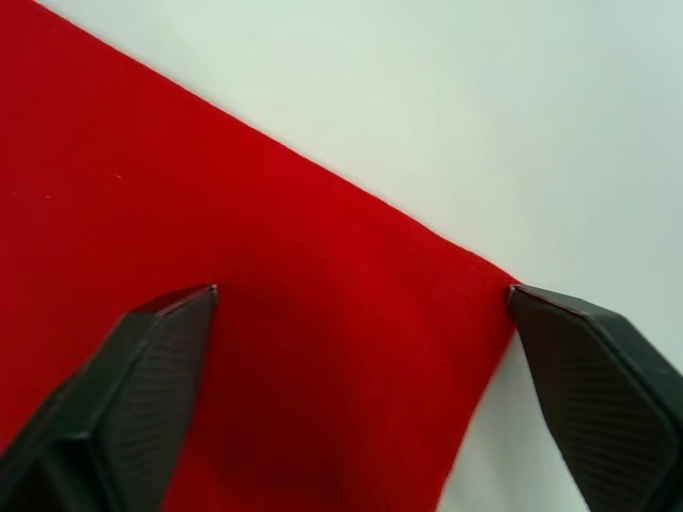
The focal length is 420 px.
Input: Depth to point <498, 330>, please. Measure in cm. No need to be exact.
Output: 10 cm
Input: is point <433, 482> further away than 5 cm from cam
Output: Yep
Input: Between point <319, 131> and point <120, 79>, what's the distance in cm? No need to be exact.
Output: 6 cm
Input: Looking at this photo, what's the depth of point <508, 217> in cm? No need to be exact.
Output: 11 cm
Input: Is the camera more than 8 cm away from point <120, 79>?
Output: Yep
